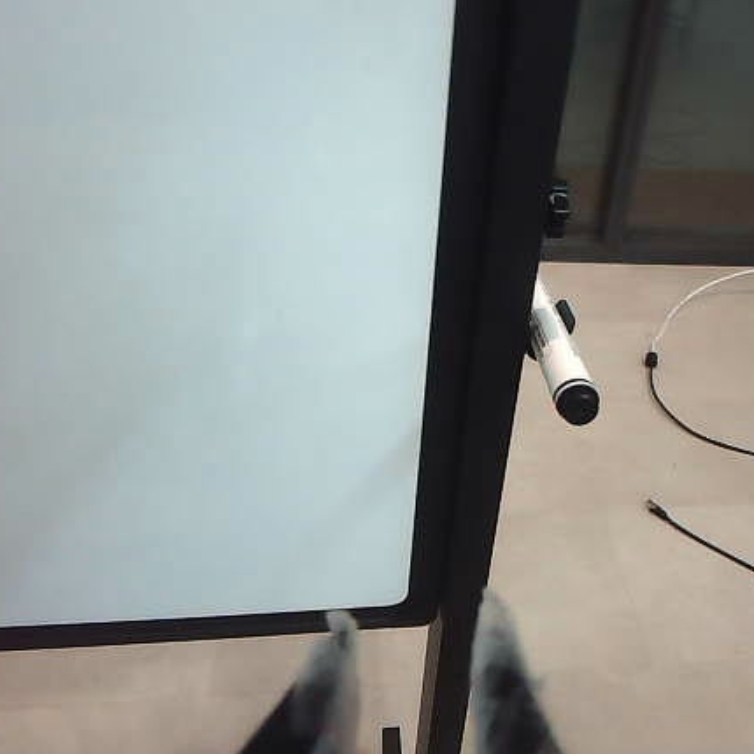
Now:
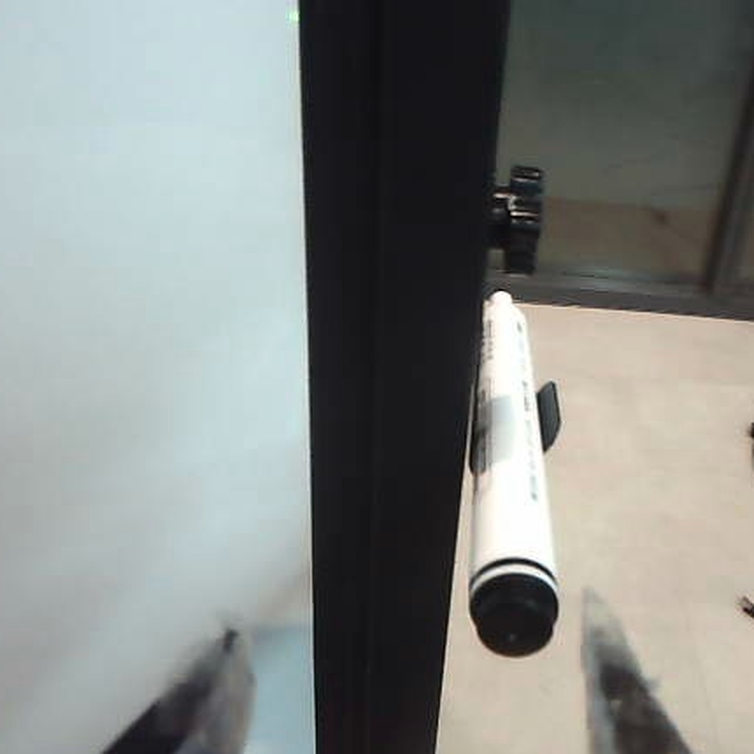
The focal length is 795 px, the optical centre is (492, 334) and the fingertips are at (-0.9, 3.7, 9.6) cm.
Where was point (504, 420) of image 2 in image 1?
[548, 319]
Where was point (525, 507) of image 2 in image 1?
[573, 359]
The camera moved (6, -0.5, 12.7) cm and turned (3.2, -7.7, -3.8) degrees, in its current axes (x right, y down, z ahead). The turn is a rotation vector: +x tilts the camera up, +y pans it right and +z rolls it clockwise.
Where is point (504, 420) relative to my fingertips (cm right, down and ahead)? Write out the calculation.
In image 1: (548, 319)
Lens distortion: small
Without the rotation = (548, 319) rotated by (-3.2, 7.7, 3.8) degrees = (656, 371)
Shift in x = 656 - 504 = 152 px
Pixels from centre = 656 - 492 = 164 px
Depth = (focal length × move right - pixels from centre × move ahead) / shift = (795 × 6 - 164 × 12.7) / 152 = (4770 - 2082.8) / 152 = 2687.2 / 152 = 17.7 cm
Right of the camera = (x - centre x) × depth / focal length = (504 - 492) × 17.7 / 795 = 0.3 cm
Down from the camera = (y - centre y) × depth / focal length = (420 - 334) × 17.7 / 795 = 1.9 cm
Offset = (right, down, depth) - fingertips = (0.3, 1.9, 17.7) - (-0.9, 3.7, 9.6) = (1.2, -1.8, 8.1) cm
Between the fingers? no
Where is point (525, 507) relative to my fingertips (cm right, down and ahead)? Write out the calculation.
In image 1: (573, 359)
Lens distortion: small
Without the rotation = (573, 359) rotated by (-3.2, 7.7, 3.8) degrees = (680, 414)
Shift in x = 680 - 525 = 155 px
Pixels from centre = 680 - 492 = 188 px
Depth = (focal length × move right - pixels from centre × move ahead) / shift = (795 × 6 - 188 × 12.7) / 155 = (4770 - 2387.6) / 155 = 2382.4 / 155 = 15.4 cm
Right of the camera = (x - centre x) × depth / focal length = (525 - 492) × 15.4 / 795 = 0.6 cm
Down from the camera = (y - centre y) × depth / focal length = (507 - 334) × 15.4 / 795 = 3.4 cm
Offset = (right, down, depth) - fingertips = (0.6, 3.4, 15.4) - (-0.9, 3.7, 9.6) = (1.5, -0.3, 5.8) cm
Between the fingers? no
